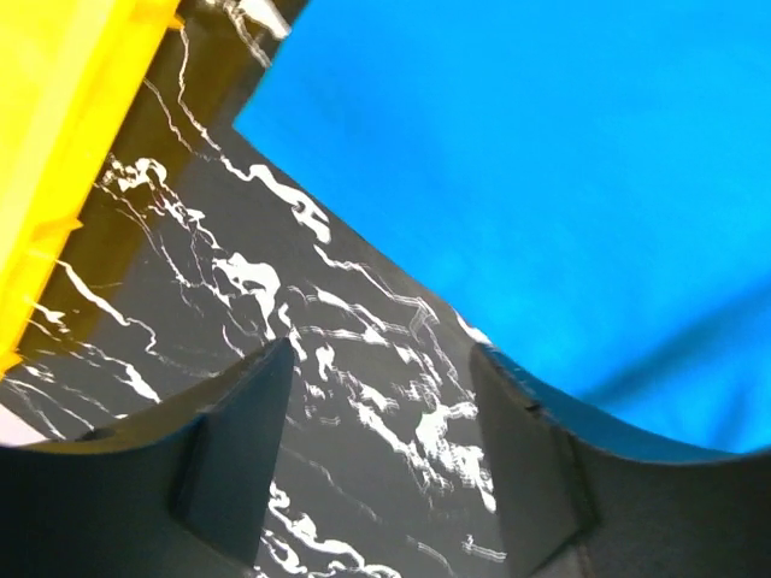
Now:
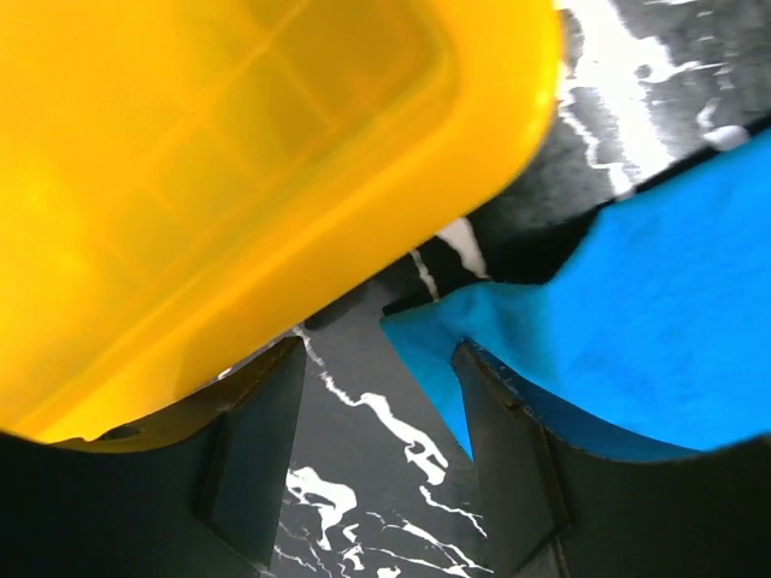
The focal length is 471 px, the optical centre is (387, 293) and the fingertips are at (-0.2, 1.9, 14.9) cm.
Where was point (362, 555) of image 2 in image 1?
[300, 340]
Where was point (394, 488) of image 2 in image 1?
[297, 252]
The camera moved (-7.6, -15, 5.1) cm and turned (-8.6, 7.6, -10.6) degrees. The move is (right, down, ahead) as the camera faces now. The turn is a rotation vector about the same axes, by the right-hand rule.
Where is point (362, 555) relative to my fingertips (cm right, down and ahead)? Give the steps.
Match in image 1: (300, 340)
Lens distortion: small
Without the rotation = (300, 340) rotated by (8.6, -7.6, 10.6) degrees = (233, 247)
Shift in y = 247 - 555 = -308 px
Pixels from centre = 247 - 293 = -46 px
Depth = (focal length * move down - pixels from centre * move ahead) / shift = (471 * (-15) - (-46) * 5.1) / (-308) = (-7065 - (-234.6)) / (-308) = -6830.4 / (-308) = 22.2 cm
Right of the camera = (x - centre x) * depth / focal length = (362 - 387) * 22.2 / 471 = -1.2 cm
Down from the camera = (y - centre y) * depth / focal length = (555 - 293) * 22.2 / 471 = 12.3 cm
From the fingertips = (right, down, depth) - fingertips = (-1.2, 12.3, 22.2) - (-0.2, 1.9, 14.9) = (-1.0, 10.4, 7.3) cm
Between the fingers? no
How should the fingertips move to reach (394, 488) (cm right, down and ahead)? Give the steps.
Match in image 1: (297, 252)
Lens distortion: small
Without the rotation = (297, 252) rotated by (8.6, -7.6, 10.6) degrees = (243, 154)
Shift in y = 154 - 488 = -334 px
Pixels from centre = 154 - 293 = -139 px
Depth = (focal length * move down - pixels from centre * move ahead) / shift = (471 * (-15) - (-139) * 5.1) / (-334) = (-7065 - (-708.9)) / (-334) = -6356.1 / (-334) = 19.0 cm
Right of the camera = (x - centre x) * depth / focal length = (394 - 387) * 19.0 / 471 = 0.3 cm
Down from the camera = (y - centre y) * depth / focal length = (488 - 293) * 19.0 / 471 = 7.9 cm
From the fingertips = (right, down, depth) - fingertips = (0.3, 7.9, 19.0) - (-0.2, 1.9, 14.9) = (0.5, 6.0, 4.1) cm
Between the fingers? no
